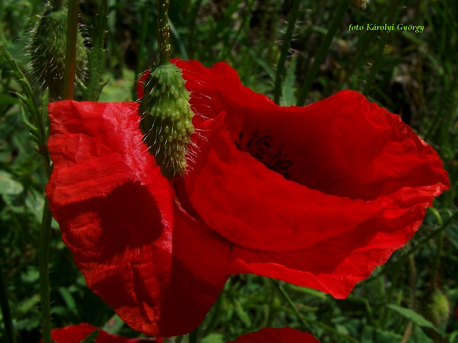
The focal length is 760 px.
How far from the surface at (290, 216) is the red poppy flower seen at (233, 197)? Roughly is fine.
11 mm

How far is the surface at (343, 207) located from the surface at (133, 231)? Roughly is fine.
39 mm

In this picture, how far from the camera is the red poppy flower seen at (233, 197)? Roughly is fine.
143 mm

